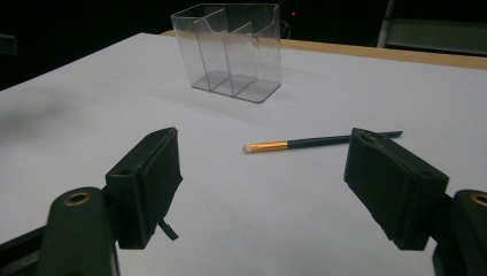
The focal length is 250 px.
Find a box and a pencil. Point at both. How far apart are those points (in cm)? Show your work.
Box: pixel (232, 51), depth ≈ 28.6 cm
Pencil: pixel (322, 142), depth ≈ 24.1 cm
Difference in the image plane ≈ 13.6 cm
Depth difference = 28.6 − 24.1 = 4.5 cm
Total distance = √(difference in the image plane² + depth difference²) = √(13.6² + 4.5²) = 14.3 cm
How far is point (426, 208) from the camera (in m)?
0.069
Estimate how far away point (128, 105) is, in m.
0.362
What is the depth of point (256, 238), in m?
0.182
